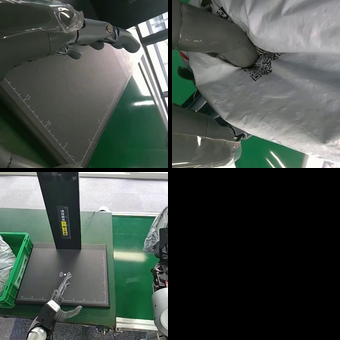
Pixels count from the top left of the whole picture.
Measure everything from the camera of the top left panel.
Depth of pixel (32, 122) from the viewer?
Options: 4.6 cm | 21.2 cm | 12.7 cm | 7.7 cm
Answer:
21.2 cm
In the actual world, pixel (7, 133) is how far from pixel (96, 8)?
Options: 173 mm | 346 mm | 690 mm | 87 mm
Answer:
346 mm
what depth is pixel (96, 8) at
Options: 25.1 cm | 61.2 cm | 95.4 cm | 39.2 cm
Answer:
39.2 cm
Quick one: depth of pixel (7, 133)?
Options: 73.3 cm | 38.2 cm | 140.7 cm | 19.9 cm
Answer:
19.9 cm
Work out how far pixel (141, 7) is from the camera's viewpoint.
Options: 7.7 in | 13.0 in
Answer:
13.0 in
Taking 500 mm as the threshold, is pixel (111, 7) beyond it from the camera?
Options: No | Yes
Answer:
No
